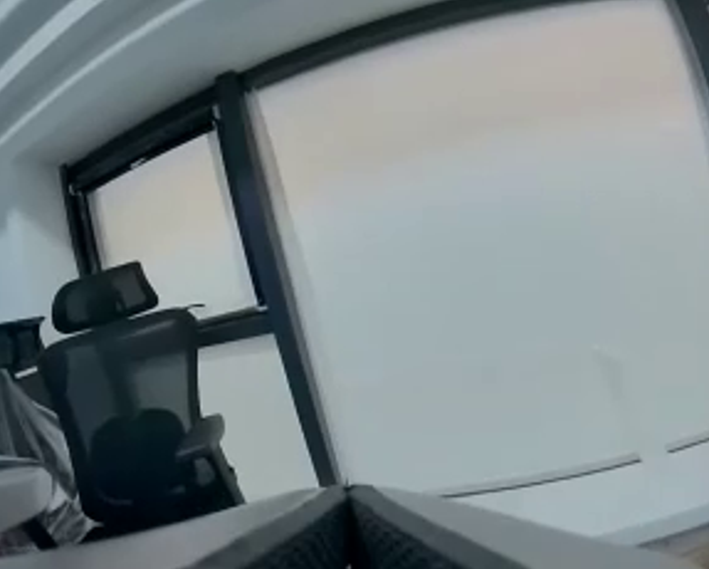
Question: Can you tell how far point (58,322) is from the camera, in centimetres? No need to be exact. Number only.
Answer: 99

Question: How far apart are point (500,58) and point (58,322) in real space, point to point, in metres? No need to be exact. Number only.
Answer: 1.69

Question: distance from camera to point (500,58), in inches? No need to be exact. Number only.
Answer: 44

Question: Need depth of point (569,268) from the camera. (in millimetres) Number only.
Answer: 1146

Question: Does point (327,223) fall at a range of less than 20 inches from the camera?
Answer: no

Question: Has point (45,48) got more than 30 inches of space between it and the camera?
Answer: yes

